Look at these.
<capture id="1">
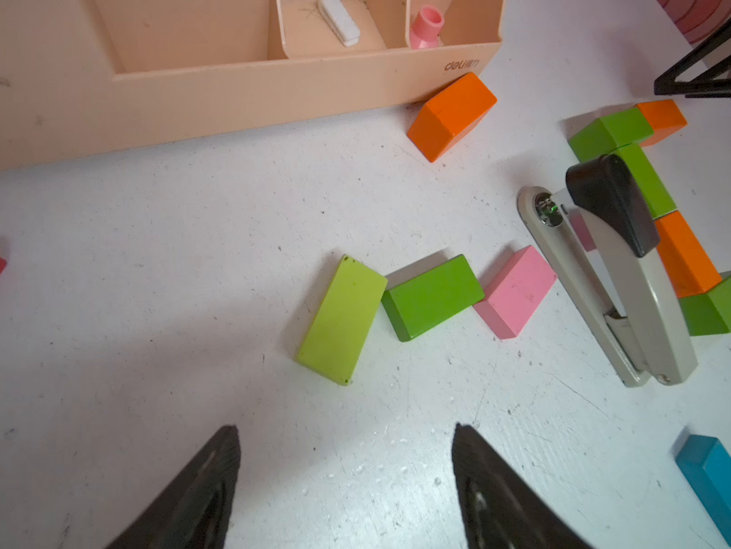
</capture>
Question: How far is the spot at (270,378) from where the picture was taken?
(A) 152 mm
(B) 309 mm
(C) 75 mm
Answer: A

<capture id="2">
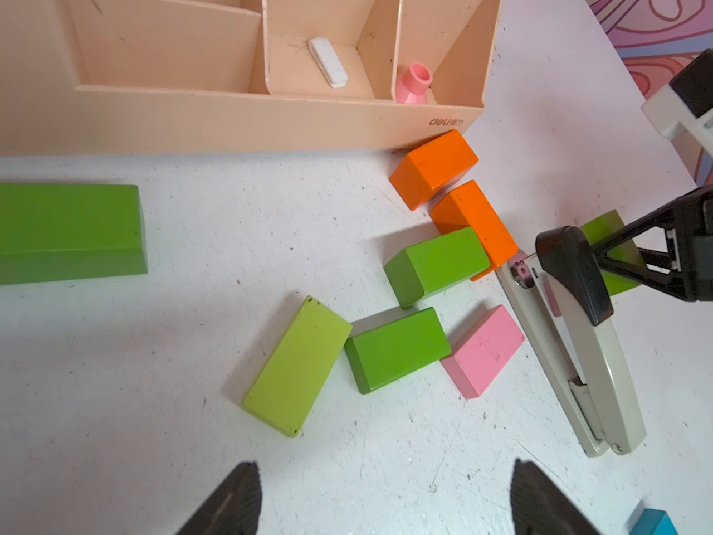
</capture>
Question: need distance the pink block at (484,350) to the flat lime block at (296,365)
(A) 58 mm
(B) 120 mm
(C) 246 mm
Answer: B

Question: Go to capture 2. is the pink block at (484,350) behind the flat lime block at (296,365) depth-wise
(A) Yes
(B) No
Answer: A

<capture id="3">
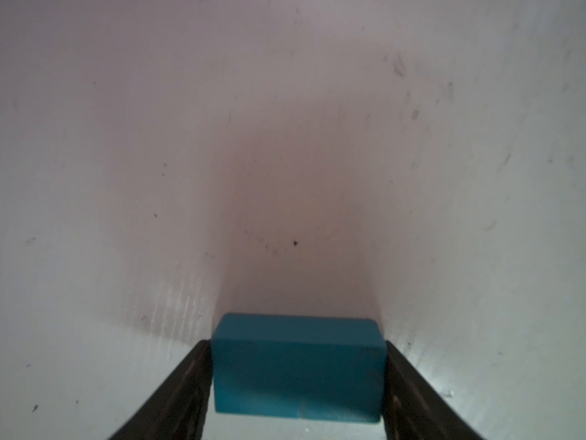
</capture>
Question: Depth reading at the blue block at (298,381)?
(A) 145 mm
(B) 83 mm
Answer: B

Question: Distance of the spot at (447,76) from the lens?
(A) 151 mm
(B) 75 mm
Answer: B

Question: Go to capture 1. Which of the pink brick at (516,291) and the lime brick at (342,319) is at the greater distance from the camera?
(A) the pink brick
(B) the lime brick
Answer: A

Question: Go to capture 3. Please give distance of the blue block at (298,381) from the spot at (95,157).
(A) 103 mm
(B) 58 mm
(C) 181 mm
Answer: A

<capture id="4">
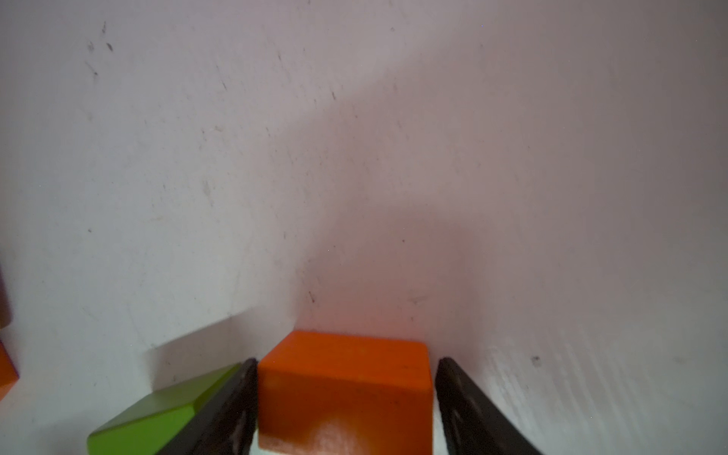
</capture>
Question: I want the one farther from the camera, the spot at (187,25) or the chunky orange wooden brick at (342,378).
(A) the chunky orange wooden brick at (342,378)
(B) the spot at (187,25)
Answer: B

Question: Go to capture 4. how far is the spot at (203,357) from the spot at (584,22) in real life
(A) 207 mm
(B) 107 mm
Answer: A

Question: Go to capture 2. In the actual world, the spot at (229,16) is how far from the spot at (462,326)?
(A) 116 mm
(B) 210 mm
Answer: B

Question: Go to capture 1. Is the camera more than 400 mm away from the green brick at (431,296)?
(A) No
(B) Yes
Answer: A

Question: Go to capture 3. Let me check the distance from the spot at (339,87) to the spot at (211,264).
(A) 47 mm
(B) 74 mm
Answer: B

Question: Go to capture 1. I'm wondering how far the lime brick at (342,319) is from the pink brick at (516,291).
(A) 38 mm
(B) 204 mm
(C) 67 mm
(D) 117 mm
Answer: D

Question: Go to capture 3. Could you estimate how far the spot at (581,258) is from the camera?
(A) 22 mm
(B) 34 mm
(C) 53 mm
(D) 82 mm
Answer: D

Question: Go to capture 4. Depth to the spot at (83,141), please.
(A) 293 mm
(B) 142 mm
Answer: B

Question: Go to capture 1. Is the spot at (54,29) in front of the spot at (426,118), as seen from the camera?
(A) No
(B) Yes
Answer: B

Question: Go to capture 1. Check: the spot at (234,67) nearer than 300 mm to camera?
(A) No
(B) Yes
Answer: B

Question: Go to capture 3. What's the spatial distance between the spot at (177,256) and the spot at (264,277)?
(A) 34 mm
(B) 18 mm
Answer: A

